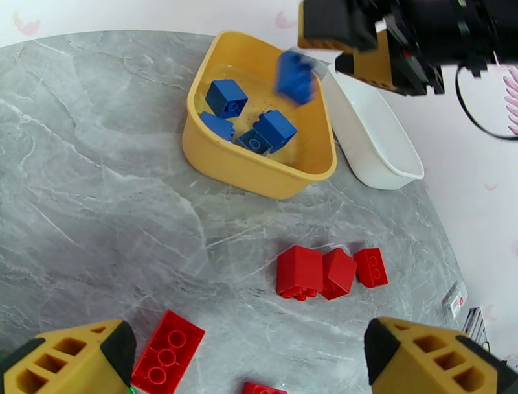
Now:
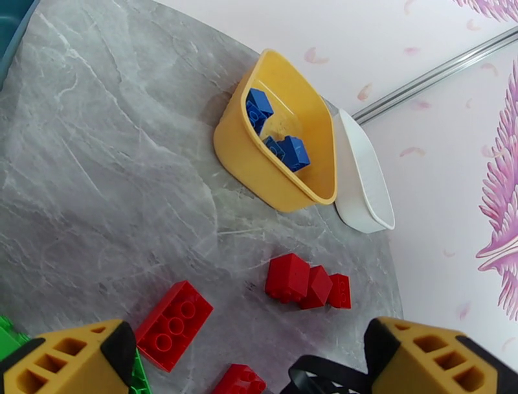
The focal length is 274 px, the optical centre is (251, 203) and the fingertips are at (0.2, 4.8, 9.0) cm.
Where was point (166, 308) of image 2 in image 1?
[152, 341]
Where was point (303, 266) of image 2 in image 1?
[313, 256]
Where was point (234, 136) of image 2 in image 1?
[197, 141]
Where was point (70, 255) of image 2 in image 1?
[60, 309]
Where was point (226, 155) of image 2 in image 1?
[198, 161]
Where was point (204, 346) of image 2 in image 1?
[212, 367]
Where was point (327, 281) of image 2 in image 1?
[349, 263]
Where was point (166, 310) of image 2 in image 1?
[152, 344]
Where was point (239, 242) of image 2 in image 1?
[235, 247]
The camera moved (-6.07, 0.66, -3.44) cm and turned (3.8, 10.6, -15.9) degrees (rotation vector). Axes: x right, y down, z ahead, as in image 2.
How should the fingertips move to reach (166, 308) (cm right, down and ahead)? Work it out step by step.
Same point in image 1: (152, 341)
Lens distortion: too large to triangulate
Depth ≈ 17.7 cm
Right of the camera ≈ -6.0 cm
Down from the camera ≈ 7.4 cm
From the fingertips = (right, down, depth) - fingertips = (-6.0, 7.4, 17.7) - (0.2, 4.8, 9.0) = (-6.2, 2.6, 8.7) cm
Is that point where the fingertips would close? no
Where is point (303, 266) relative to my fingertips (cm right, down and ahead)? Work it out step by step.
Same point in image 1: (313, 256)
Lens distortion: small
Without the rotation = (313, 256) rotated by (-3.8, -10.6, 15.9) degrees = (243, 282)
Shift in x = 243 - 303 = -60 px
Pixels from centre = 243 - 251 = -8 px
Depth = (focal length * move right - pixels from centre * move ahead) / shift = (274 * (-6.07) - (-8) * (-3.44)) / (-60) = (-1663.18 - 27.52) / (-60) = -1690.7 / (-60) = 28.2 cm
Right of the camera ≈ 5.5 cm
Down from the camera ≈ 6.6 cm
From the fingertips = (right, down, depth) - fingertips = (5.5, 6.6, 28.2) - (0.2, 4.8, 9.0) = (5.3, 1.8, 19.2) cm
Is that point where the fingertips would close? no
